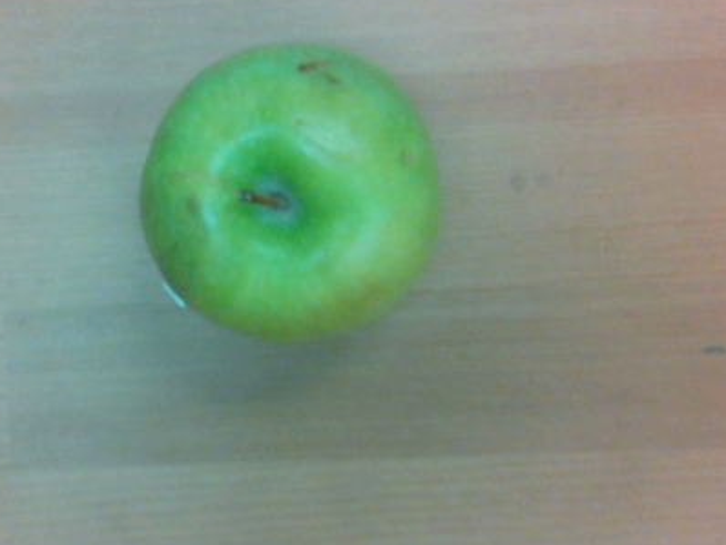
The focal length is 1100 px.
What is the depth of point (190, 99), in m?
0.252
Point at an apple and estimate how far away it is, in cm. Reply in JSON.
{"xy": [290, 181], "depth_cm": 24.4}
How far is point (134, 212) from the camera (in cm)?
29.5
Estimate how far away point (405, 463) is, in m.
0.294
